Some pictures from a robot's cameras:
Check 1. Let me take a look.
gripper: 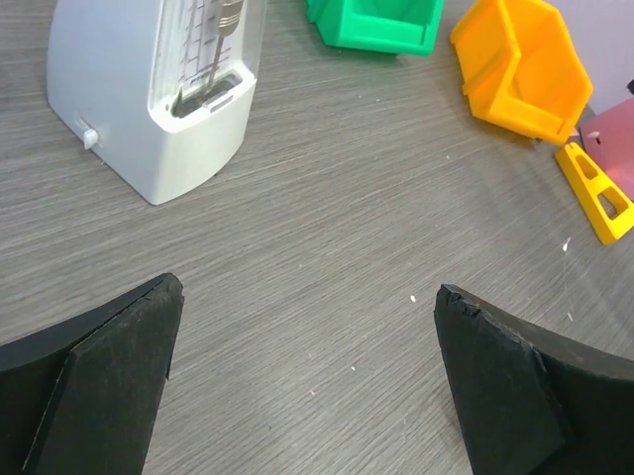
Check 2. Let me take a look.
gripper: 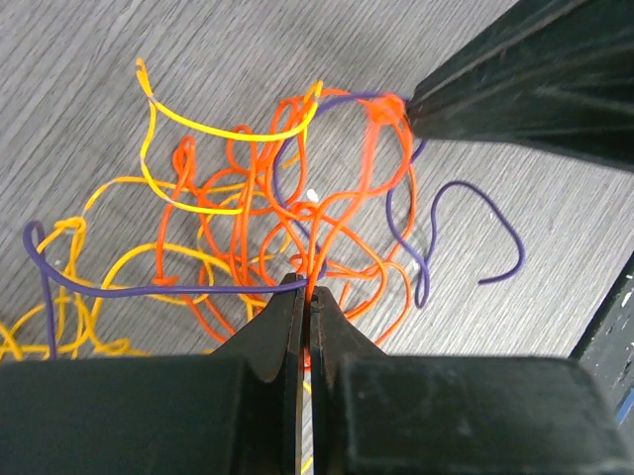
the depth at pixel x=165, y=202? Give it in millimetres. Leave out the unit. 156
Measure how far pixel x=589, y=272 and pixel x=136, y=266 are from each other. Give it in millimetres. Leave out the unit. 244
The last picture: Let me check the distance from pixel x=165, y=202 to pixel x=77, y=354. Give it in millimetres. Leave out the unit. 63
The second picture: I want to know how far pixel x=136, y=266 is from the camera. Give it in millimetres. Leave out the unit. 156
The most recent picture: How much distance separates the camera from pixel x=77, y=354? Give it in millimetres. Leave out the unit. 153
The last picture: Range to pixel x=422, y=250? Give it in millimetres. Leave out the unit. 202
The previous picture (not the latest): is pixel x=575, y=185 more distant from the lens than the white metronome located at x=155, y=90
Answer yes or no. yes
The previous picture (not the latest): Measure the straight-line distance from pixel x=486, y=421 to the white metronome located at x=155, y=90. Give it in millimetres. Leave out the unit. 206
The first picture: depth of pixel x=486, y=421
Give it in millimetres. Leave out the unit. 103
